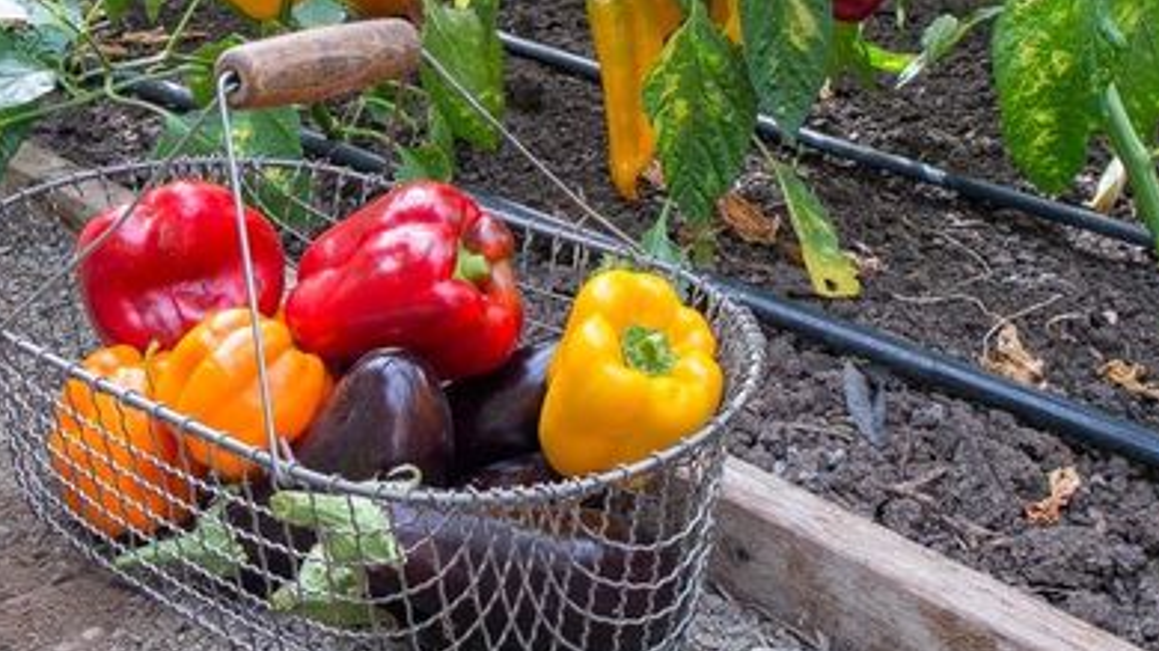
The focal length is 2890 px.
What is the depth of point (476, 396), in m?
1.47
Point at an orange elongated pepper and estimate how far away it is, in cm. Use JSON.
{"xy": [625, 57], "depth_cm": 177.0}
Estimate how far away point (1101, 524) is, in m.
1.49
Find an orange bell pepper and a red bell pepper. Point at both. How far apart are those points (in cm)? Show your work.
Orange bell pepper: pixel (117, 453), depth ≈ 146.7 cm
Red bell pepper: pixel (411, 283), depth ≈ 144.2 cm
Difference in the image plane ≈ 17.4 cm
Depth difference = 146.7 − 144.2 = 2.5 cm
Total distance = √(difference in the image plane² + depth difference²) = √(17.4² + 2.5²) = 17.6 cm
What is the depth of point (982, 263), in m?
1.80
